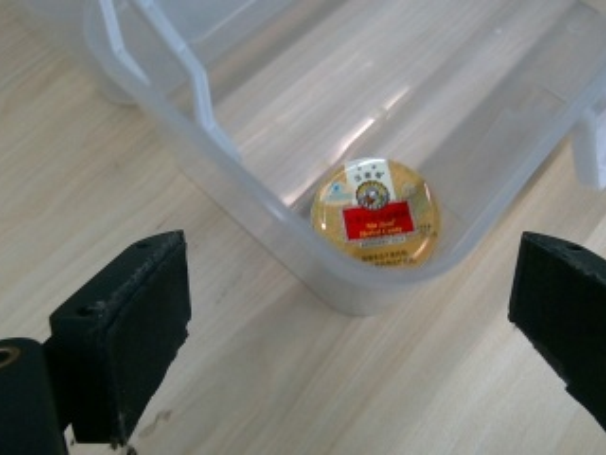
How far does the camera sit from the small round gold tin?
About 221 mm.
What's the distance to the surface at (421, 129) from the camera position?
About 270 mm.
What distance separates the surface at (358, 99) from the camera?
About 280 mm.
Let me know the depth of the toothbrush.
Not found.
